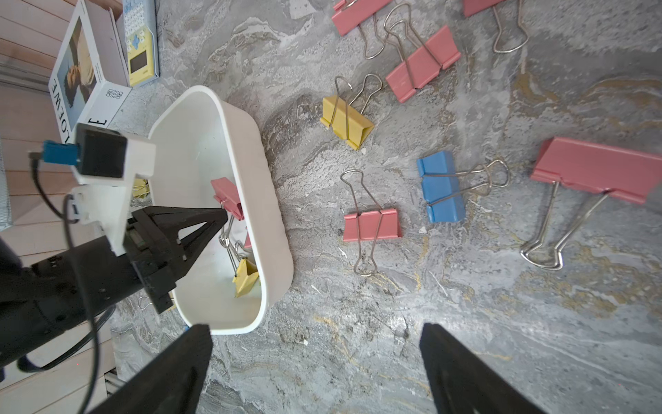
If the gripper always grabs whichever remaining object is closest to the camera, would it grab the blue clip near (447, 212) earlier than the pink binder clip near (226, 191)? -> yes
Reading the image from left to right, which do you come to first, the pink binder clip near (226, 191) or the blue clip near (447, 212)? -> the pink binder clip
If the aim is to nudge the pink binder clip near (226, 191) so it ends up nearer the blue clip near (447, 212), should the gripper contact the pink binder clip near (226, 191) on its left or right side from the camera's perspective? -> left
